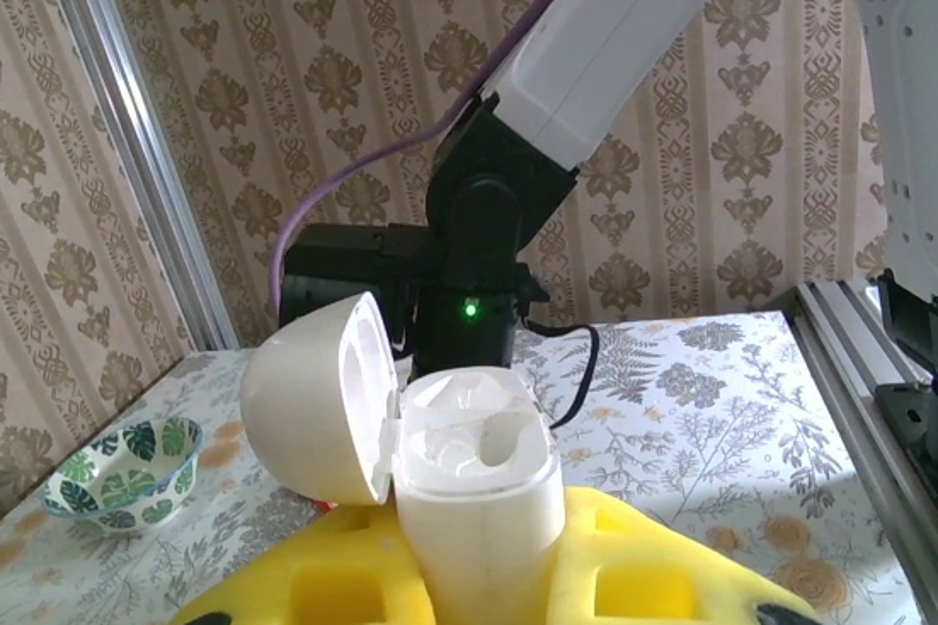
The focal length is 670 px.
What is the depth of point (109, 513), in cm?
48.7
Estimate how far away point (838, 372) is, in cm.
56.5
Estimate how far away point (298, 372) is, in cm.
7.5
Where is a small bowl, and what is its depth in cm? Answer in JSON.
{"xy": [87, 489], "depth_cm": 55.0}
